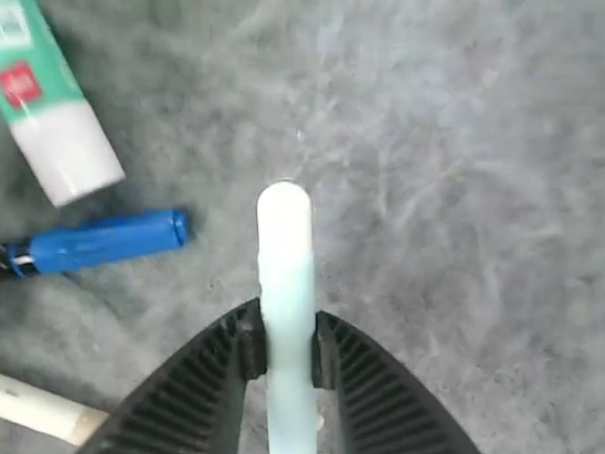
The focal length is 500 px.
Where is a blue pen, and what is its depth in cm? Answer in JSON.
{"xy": [99, 244], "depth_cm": 13.2}
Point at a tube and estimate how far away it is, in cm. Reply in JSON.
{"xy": [38, 96], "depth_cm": 11.9}
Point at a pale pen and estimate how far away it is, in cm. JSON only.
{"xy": [287, 253], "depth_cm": 10.8}
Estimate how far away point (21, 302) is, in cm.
14.5
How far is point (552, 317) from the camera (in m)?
0.155
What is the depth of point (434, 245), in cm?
14.9
